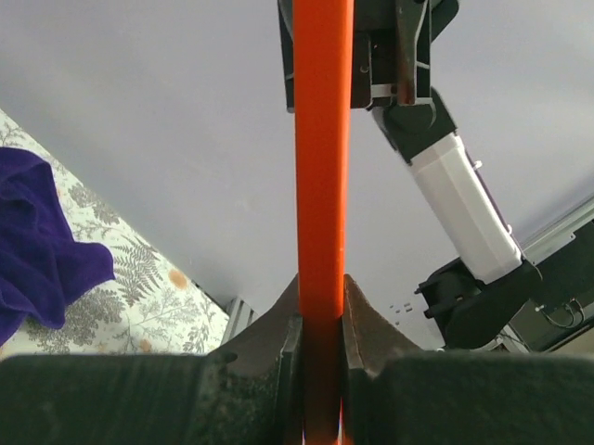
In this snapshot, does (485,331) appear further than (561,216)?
No

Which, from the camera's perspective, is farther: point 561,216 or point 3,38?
point 561,216

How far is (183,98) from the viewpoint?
28.24 inches

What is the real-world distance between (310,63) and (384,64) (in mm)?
229

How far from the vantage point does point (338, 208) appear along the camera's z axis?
8.9 cm

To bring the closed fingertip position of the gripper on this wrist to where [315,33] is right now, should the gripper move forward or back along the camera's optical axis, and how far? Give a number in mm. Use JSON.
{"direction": "back", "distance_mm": 73}

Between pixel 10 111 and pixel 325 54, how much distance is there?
0.786 meters

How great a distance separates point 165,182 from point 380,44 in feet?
1.899

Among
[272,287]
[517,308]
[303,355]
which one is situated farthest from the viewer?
[272,287]

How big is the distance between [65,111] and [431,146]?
648 millimetres

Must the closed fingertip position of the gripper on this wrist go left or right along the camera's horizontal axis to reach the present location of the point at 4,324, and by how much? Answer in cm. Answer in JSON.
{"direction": "left", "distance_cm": 29.6}

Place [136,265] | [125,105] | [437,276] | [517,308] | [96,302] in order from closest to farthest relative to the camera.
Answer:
1. [517,308]
2. [437,276]
3. [96,302]
4. [136,265]
5. [125,105]

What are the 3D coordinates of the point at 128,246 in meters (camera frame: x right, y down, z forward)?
(-0.276, 0.039, 0.681)

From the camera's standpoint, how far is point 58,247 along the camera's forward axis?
1.694 feet

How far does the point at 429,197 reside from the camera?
0.401 m

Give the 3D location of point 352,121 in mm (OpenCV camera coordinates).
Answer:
(101, -181, 715)

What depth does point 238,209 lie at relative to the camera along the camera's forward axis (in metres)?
0.788

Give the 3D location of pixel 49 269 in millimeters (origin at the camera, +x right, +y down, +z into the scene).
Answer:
(-287, 55, 487)

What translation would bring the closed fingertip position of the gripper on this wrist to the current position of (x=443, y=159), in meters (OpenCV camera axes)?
(0.132, -0.081, 0.229)

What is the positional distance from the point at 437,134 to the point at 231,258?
54.9 cm

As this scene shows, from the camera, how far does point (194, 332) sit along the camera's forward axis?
66.6 centimetres

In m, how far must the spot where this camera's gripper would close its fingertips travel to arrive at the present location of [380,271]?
0.697

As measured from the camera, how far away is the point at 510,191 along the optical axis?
75.0 centimetres

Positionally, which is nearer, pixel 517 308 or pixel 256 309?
pixel 517 308

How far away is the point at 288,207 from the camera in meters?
0.785

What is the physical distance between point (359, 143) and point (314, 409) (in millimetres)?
666

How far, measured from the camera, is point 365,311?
0.100 m
